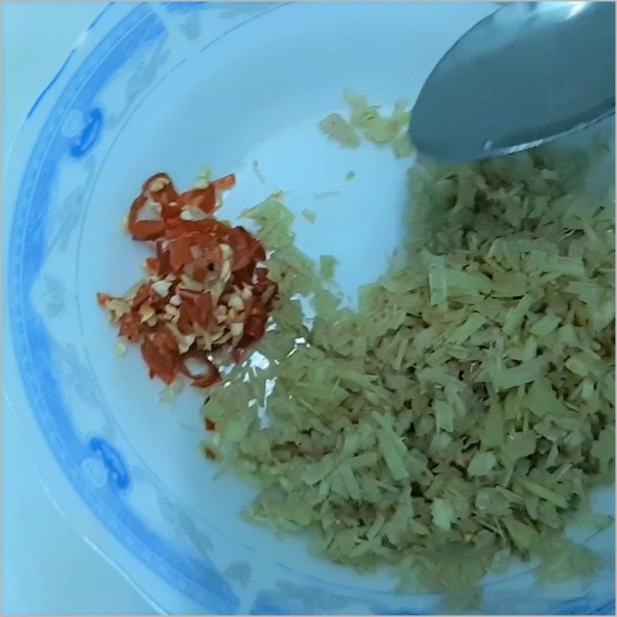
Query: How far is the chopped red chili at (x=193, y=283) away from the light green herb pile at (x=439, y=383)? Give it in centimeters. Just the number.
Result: 6.3
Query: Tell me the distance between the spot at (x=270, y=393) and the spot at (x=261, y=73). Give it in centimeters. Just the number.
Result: 8.1
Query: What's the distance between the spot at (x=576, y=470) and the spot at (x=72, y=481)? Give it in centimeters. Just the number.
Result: 11.1
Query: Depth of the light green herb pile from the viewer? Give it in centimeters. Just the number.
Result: 23.7
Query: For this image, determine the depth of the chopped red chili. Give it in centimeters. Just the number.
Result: 25.5
